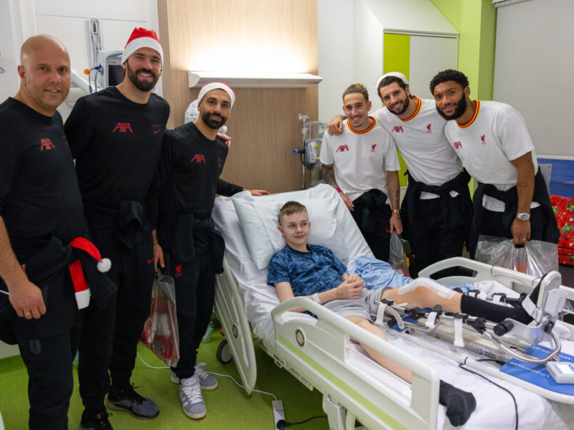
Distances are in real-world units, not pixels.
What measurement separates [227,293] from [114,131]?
3.60ft

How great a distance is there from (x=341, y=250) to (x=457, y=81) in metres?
1.16

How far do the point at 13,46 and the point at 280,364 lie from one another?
2571 millimetres

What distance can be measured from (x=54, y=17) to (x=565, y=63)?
4140mm

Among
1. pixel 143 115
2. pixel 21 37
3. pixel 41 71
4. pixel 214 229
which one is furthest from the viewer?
pixel 21 37

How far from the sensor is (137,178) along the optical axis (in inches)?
85.9

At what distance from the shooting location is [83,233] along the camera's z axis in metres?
1.95

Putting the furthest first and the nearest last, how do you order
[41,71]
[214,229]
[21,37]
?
[21,37] → [214,229] → [41,71]

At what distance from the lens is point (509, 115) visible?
263cm

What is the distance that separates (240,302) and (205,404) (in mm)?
607

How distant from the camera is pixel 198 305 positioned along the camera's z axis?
8.73ft

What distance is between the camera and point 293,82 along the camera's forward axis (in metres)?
3.52

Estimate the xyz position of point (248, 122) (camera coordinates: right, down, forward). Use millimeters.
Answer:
(-287, -688, 3597)

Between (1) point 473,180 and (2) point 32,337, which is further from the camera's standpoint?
(1) point 473,180

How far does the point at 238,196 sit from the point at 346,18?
241 centimetres

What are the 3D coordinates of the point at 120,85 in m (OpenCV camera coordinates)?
(-0.76, -0.59, 2.17)

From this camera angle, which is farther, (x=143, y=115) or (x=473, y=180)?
(x=473, y=180)

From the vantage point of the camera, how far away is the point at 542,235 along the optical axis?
9.24 feet

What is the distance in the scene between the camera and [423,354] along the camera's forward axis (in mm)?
2068

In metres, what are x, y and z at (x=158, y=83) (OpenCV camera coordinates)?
(-0.97, -0.99, 3.61)

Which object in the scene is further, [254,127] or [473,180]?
[473,180]

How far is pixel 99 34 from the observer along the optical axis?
340cm

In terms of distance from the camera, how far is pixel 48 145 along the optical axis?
68.1 inches
